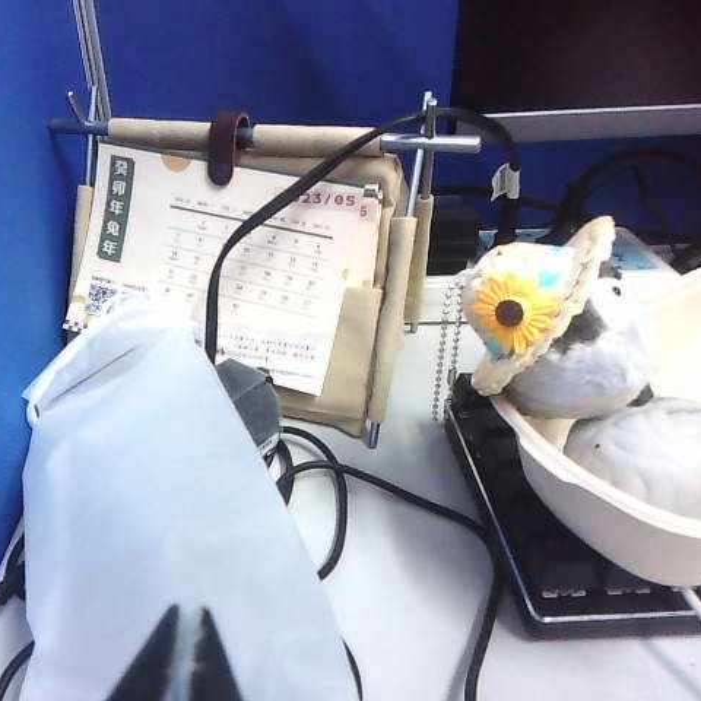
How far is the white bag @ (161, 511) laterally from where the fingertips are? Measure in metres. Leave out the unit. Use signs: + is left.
+0.024
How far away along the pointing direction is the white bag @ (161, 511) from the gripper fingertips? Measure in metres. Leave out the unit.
0.113
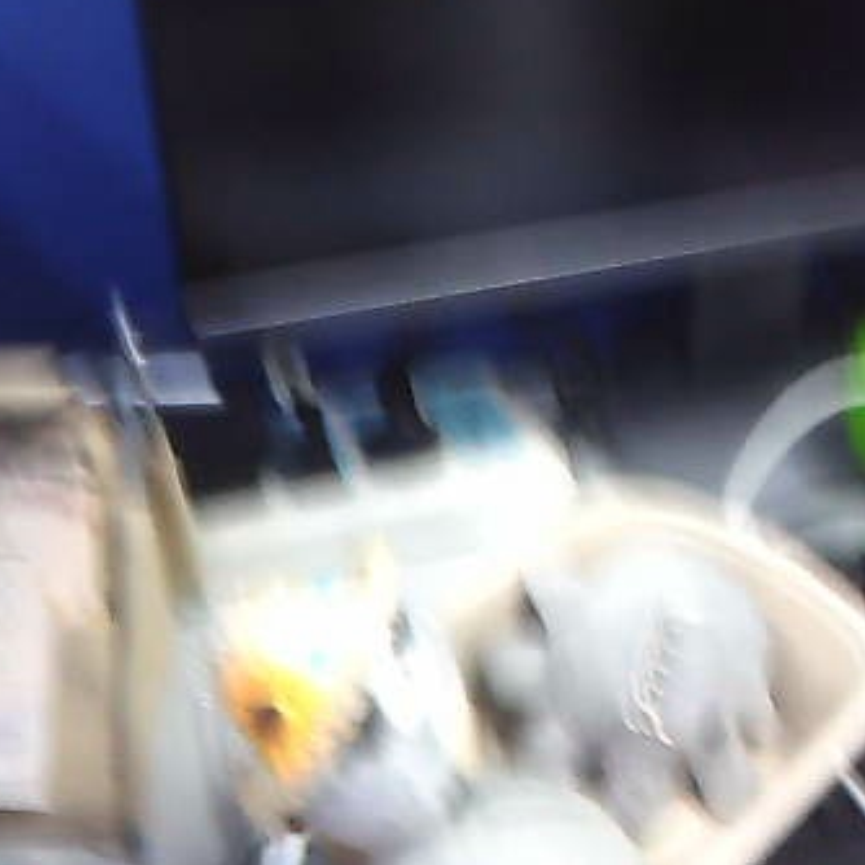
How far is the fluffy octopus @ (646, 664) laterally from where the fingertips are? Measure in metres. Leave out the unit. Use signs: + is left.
-0.078
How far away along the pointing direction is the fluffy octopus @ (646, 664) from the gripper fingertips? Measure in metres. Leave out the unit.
0.189
